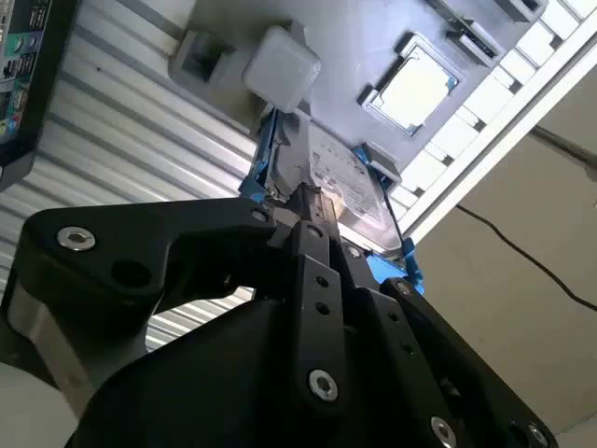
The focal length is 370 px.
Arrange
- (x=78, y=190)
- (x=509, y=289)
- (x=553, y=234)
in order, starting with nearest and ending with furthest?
1. (x=78, y=190)
2. (x=553, y=234)
3. (x=509, y=289)

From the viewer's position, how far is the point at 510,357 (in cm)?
179.0

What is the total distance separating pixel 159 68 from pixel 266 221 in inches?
9.67

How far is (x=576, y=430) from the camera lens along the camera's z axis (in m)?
2.120

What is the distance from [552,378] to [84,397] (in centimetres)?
240.2

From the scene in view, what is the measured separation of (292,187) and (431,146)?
19.0 centimetres

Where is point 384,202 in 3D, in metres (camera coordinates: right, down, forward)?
(0.065, -0.015, 0.274)

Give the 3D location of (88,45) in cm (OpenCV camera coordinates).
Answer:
(-16.6, -14.1, 29.1)

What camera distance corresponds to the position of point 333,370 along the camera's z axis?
7.0 centimetres

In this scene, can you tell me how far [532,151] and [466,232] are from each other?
1.141 feet

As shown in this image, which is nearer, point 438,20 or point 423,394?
point 423,394

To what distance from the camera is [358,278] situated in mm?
114

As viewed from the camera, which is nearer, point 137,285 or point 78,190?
point 137,285

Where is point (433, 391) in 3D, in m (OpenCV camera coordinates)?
(0.028, 0.035, 0.075)

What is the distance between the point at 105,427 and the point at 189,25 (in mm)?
299

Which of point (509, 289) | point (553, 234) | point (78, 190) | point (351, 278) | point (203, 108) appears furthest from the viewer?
point (509, 289)

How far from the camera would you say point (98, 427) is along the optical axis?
0.051m

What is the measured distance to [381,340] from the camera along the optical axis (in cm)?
8.5

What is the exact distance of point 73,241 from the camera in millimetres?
72

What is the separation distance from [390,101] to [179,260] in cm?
25.2

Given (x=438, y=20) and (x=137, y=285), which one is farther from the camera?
(x=438, y=20)

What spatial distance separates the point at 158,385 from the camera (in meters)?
0.060

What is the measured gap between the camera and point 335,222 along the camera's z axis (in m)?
0.151
